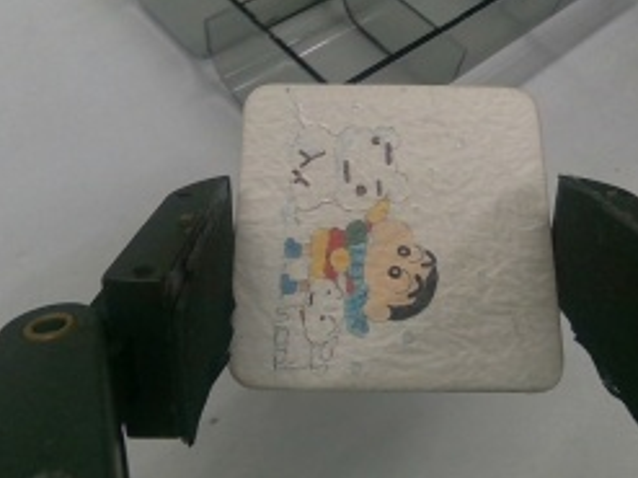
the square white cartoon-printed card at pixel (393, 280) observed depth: 3.4 inches.
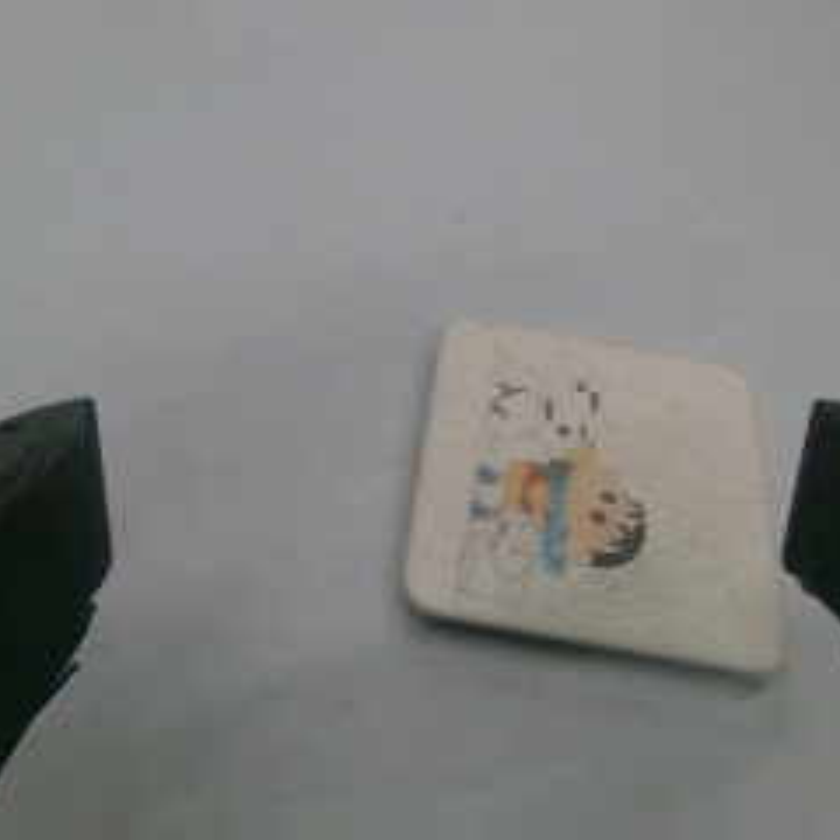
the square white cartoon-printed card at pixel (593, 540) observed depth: 4.8 inches.
